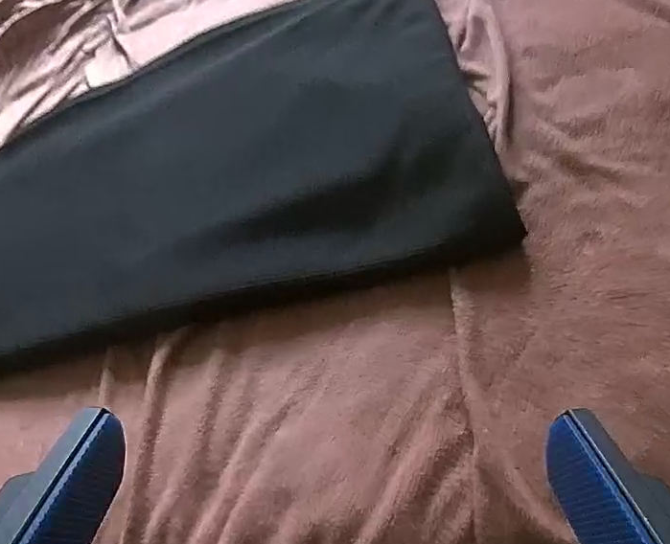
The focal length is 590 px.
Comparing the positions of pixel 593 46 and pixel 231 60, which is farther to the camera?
pixel 231 60

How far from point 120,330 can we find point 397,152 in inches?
7.18

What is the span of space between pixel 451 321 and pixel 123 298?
0.613ft

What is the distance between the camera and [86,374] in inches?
13.03

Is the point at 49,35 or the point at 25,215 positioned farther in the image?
the point at 49,35

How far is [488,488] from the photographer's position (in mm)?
217

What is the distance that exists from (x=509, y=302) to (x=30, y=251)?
13.10 inches

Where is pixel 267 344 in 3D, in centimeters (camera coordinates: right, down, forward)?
(-3.2, 3.5, 29.3)

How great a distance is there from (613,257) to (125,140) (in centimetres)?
35.7

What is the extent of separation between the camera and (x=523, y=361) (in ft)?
0.78

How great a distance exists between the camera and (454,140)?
311 millimetres

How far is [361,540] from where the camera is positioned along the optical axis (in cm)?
22.5

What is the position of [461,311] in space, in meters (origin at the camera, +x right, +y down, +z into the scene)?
(0.055, 0.018, 0.263)

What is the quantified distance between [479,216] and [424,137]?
67 millimetres

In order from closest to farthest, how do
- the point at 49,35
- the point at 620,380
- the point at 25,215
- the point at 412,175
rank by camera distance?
the point at 620,380 → the point at 412,175 → the point at 25,215 → the point at 49,35

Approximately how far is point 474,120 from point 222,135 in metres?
0.17

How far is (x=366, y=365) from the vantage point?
10.48 inches

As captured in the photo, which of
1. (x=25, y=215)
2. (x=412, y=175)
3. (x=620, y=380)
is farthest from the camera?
(x=25, y=215)

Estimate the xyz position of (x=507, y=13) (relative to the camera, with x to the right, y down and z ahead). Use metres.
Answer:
(0.112, -0.166, 0.358)

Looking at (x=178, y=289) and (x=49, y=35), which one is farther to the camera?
(x=49, y=35)

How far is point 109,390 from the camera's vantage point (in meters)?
0.32

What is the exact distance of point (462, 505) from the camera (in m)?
0.22

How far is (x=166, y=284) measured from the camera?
32.8cm
